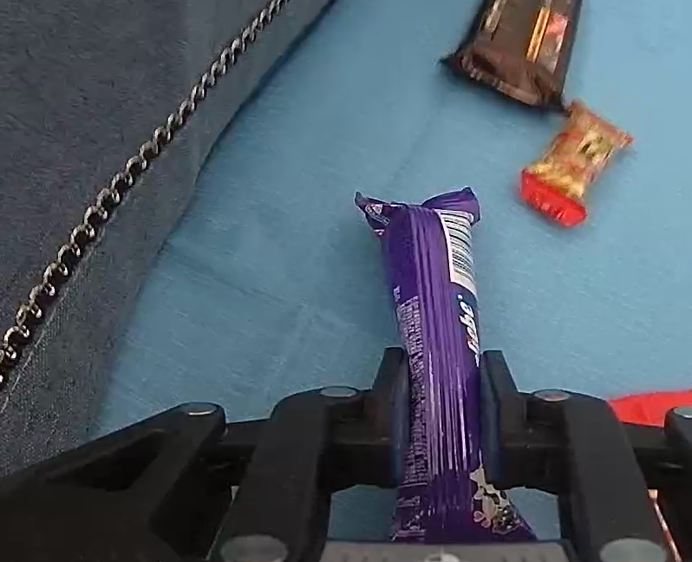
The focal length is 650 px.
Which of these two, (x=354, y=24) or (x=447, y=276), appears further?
(x=354, y=24)

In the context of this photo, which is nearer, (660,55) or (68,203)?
(68,203)

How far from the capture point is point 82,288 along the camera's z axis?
0.150m

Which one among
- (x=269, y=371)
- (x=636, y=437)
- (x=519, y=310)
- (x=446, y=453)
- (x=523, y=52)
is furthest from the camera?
(x=523, y=52)

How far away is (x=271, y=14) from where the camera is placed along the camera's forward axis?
8.09 inches

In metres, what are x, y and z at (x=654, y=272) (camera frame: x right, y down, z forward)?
(0.116, -0.001, 0.225)

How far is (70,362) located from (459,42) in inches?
8.24

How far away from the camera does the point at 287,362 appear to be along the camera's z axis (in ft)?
0.605

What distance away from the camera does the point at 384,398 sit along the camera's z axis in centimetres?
11.0

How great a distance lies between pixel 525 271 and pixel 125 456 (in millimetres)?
160

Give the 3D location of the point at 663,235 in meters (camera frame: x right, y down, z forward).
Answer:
(0.126, -0.016, 0.235)

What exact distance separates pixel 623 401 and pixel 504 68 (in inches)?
5.49

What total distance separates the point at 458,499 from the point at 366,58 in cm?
18.9

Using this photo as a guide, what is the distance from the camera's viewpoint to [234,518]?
0.234 feet

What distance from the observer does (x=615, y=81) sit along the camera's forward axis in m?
0.275

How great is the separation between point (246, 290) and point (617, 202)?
14.8 cm

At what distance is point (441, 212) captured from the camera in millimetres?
164

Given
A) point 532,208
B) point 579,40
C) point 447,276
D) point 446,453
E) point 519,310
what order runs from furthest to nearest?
point 579,40 → point 532,208 → point 519,310 → point 447,276 → point 446,453

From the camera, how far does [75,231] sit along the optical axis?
14.4 cm

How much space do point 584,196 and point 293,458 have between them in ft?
0.622

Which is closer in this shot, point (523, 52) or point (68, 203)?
point (68, 203)

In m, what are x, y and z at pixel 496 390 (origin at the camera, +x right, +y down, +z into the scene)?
(0.027, 0.020, 0.114)

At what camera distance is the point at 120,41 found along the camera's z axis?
0.129 meters
